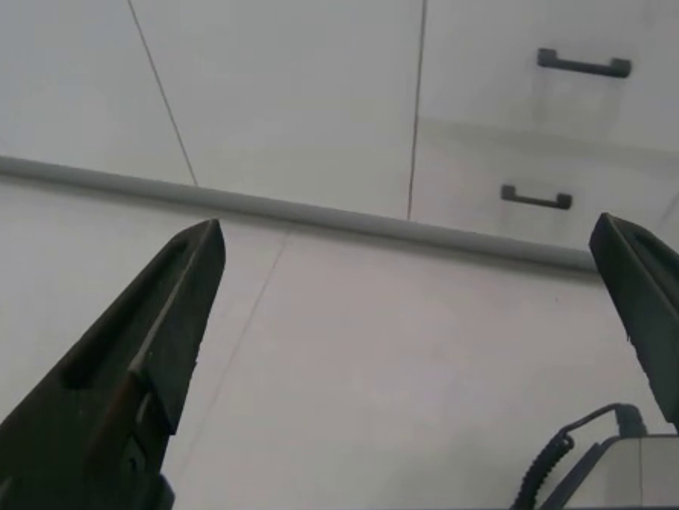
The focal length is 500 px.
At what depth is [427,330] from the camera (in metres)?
0.798

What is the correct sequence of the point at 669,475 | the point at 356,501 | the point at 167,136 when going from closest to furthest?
the point at 669,475 → the point at 356,501 → the point at 167,136

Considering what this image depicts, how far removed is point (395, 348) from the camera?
2.544 feet

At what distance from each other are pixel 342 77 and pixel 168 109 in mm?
295

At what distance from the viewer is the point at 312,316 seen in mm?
813

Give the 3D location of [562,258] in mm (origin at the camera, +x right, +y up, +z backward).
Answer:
(395, -7, -853)

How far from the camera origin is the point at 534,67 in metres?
0.567

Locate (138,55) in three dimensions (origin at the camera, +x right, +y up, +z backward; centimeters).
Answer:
(-28.3, 28.2, -72.5)

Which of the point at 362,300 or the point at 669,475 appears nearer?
the point at 669,475

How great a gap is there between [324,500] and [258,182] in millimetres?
489

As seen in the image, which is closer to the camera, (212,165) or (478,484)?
(478,484)

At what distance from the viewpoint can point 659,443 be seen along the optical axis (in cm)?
44.7

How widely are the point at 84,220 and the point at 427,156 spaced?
675 millimetres

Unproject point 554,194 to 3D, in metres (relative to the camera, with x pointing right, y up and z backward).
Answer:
(0.311, 0.087, -0.696)

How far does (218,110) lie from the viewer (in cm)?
75.3

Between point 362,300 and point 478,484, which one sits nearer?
point 478,484

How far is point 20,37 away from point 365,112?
0.525 meters

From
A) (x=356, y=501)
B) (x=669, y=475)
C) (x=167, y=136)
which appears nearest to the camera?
(x=669, y=475)

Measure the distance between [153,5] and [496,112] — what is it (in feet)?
1.511

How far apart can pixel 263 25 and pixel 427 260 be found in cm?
47.0

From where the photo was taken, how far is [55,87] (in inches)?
32.23

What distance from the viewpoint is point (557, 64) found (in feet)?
1.768

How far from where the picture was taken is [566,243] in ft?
2.496
